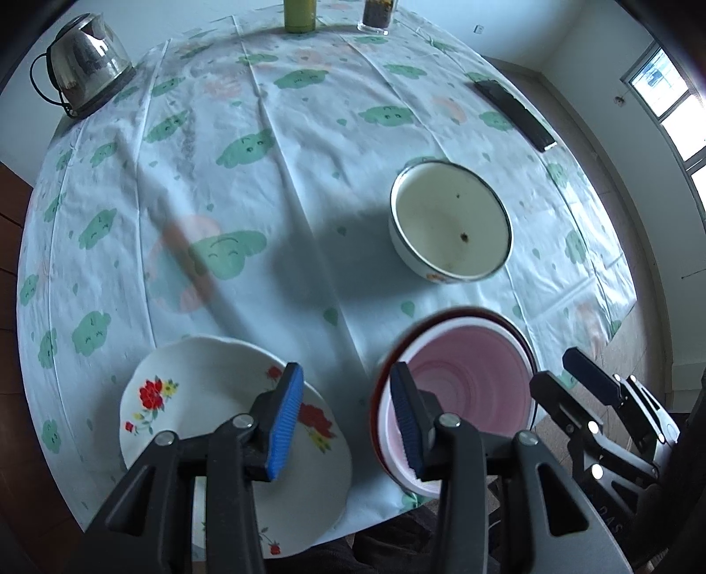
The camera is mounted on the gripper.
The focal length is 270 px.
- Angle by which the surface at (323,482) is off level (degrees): 48
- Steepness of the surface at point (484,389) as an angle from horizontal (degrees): 56
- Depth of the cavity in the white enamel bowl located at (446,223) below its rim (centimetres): 4
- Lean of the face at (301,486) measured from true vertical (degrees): 61
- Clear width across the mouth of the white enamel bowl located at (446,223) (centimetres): 10
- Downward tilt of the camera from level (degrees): 75
